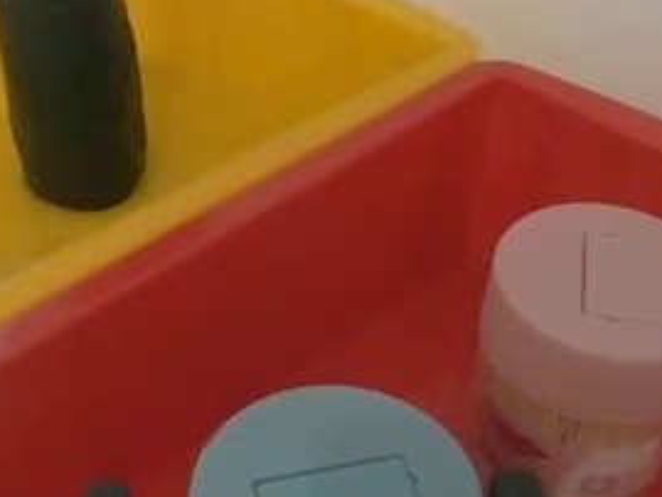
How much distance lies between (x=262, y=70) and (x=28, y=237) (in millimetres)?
115

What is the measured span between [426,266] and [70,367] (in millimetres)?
134

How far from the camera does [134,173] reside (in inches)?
13.34

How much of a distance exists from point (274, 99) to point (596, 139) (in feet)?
0.47

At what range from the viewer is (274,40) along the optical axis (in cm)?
37.3

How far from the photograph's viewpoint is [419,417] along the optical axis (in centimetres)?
17.1

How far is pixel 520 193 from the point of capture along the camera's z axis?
0.31m

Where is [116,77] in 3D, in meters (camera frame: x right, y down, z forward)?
(-0.068, -0.054, 0.306)

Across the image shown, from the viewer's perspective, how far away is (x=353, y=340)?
0.978 feet

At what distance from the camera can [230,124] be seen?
379 mm

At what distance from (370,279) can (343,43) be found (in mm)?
99

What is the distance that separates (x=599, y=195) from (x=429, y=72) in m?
0.06

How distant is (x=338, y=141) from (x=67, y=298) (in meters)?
0.09

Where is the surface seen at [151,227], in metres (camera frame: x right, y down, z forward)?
(-0.044, -0.005, 0.235)

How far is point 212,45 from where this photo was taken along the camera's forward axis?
1.304 feet

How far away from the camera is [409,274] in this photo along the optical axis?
30.8 centimetres

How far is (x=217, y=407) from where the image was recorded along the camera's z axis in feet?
0.87

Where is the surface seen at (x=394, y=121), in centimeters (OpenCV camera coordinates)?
(1.8, -3.6, 27.9)
